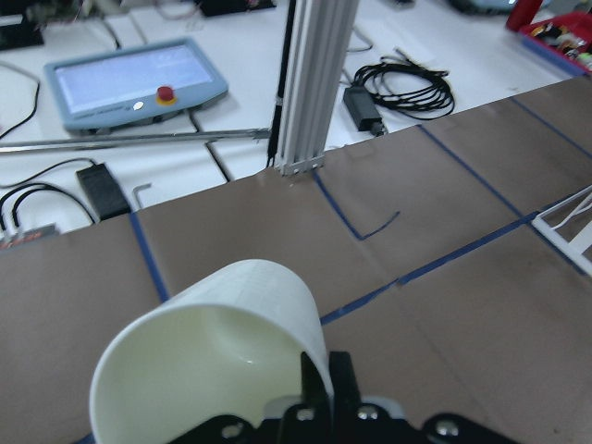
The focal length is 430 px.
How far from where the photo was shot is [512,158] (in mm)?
711

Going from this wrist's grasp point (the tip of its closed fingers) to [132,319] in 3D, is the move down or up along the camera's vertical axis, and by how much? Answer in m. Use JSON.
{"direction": "down", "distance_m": 0.043}

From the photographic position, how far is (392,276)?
20.68 inches

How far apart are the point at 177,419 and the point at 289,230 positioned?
38.7cm

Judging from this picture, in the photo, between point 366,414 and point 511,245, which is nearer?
point 366,414

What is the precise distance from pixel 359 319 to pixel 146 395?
0.342m

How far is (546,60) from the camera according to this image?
3.671ft

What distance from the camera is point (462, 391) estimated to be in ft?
1.447

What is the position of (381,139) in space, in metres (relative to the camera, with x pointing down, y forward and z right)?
(-0.138, 0.702, 0.136)

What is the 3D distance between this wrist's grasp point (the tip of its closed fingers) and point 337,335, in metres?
0.313

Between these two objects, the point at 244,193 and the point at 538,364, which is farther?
the point at 244,193

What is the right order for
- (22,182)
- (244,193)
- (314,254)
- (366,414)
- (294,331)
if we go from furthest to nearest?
1. (22,182)
2. (244,193)
3. (314,254)
4. (294,331)
5. (366,414)

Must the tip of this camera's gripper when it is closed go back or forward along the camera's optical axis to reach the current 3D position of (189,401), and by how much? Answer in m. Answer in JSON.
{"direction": "forward", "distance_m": 0.020}

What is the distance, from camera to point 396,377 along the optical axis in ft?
1.450

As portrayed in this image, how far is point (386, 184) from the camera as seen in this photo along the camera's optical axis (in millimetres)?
632

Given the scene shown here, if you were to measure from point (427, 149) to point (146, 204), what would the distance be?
0.453 m

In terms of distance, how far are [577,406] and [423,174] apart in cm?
35.5

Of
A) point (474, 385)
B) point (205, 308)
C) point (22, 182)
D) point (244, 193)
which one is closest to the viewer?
point (205, 308)

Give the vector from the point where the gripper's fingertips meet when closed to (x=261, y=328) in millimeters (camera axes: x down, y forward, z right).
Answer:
(-7, 45, -30)

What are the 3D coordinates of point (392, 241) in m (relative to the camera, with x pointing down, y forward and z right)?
(0.024, 0.561, 0.123)

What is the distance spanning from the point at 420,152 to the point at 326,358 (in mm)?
600

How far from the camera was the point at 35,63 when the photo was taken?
849mm

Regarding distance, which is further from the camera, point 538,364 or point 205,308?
point 538,364

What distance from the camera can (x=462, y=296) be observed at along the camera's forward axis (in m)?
0.518

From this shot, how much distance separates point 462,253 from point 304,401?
1.611ft

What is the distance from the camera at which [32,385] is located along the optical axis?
1.296 ft

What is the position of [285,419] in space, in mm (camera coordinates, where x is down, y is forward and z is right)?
(51, 112, -3)
